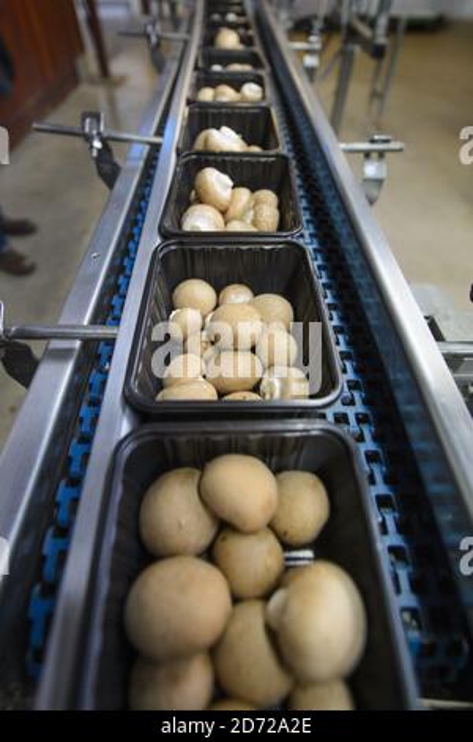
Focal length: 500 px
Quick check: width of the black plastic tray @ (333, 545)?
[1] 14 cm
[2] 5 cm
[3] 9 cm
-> 1
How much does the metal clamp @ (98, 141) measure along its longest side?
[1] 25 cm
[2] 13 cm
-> 2
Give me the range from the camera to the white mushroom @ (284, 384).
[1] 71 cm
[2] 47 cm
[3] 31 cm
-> 3
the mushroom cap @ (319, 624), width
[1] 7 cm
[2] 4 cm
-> 2
